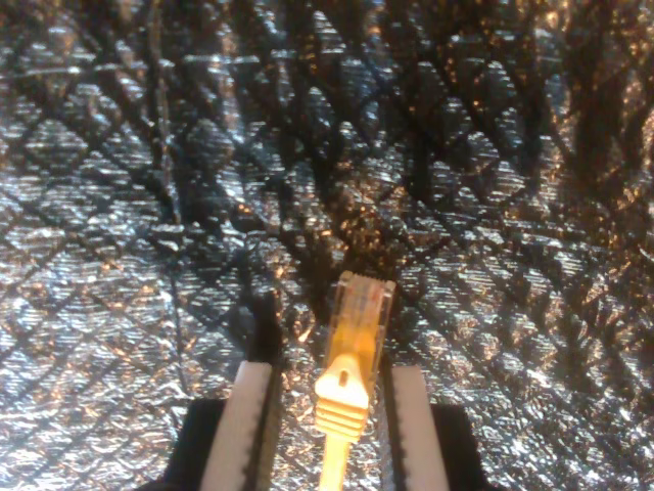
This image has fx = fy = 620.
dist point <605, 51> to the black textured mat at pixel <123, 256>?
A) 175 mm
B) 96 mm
B)
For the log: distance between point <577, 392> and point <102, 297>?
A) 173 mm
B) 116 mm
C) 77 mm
B)
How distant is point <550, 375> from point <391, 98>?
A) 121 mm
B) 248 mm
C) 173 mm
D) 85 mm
D)
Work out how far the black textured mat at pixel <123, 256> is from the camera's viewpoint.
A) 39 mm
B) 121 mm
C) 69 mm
B)
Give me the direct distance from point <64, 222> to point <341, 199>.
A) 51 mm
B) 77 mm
A)
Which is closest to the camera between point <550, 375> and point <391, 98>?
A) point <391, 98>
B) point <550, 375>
A)
